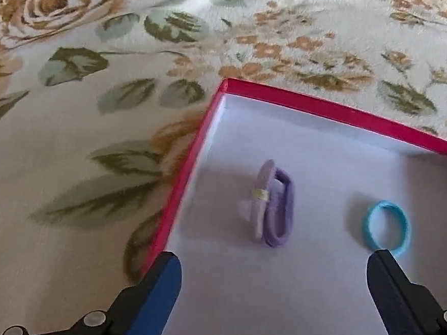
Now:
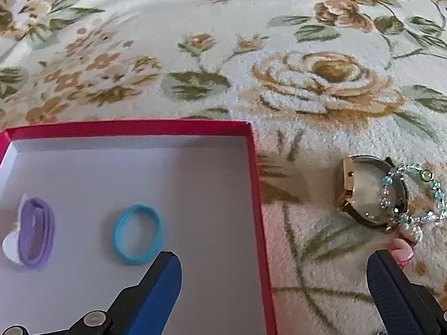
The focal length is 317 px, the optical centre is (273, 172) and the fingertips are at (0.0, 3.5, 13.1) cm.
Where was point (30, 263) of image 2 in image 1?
[278, 240]
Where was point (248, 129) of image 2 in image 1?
out of view
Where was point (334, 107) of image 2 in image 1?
out of view
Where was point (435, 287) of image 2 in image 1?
out of view
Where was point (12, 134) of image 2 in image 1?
[230, 87]
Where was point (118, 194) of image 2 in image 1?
[358, 185]
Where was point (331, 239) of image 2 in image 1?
out of view
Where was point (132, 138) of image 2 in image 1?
[369, 133]
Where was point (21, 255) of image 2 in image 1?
[268, 230]
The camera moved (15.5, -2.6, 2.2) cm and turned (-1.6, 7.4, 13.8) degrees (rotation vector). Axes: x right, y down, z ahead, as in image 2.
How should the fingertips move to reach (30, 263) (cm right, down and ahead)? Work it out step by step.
Same point in image 1: (278, 240)
Lens distortion: too large to triangulate
Depth ≈ 16.7 cm
Right of the camera ≈ -17.2 cm
Down from the camera ≈ 6.4 cm
Offset = (right, down, depth) − fingertips = (-17.2, 6.4, 16.7) − (0.0, 3.5, 13.1) = (-17.2, 2.9, 3.6) cm
Between the fingers? no
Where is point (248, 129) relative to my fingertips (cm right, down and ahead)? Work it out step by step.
Same point in image 1: out of view, so can't triangulate
Depth ≈ 25.0 cm
Right of the camera = (x − centre x) × depth ÷ focal length = (248 − 273) × 25.0 ÷ 317 = -2.0 cm
Down from the camera = (y − centre y) × depth ÷ focal length = (129 − 172) × 25.0 ÷ 317 = -3.4 cm
Offset = (right, down, depth) − fingertips = (-2.0, -3.4, 25.0) − (0.0, 3.5, 13.1) = (-2.0, -6.9, 11.9) cm
Between the fingers? no
